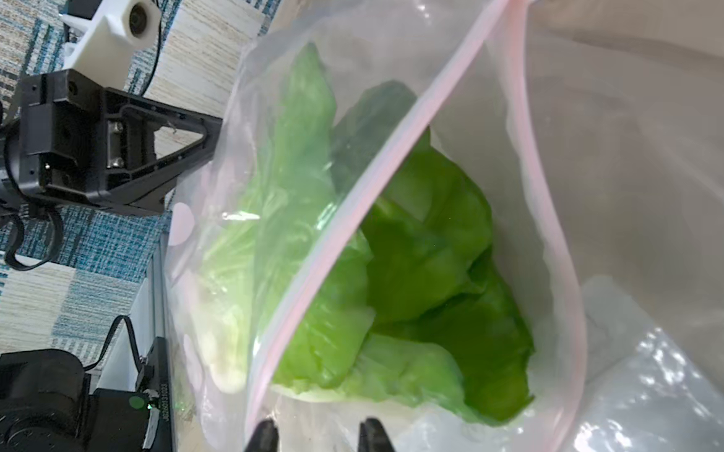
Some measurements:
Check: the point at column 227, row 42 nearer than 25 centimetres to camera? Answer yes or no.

No.

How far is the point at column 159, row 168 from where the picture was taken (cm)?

Around 25.2 centimetres.

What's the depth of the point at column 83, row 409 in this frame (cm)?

Around 37.6 centimetres.

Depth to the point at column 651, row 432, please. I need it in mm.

Around 127 millimetres.

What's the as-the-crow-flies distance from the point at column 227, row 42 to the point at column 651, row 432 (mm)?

Around 613 millimetres.

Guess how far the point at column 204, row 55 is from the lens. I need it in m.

Around 0.575 metres.

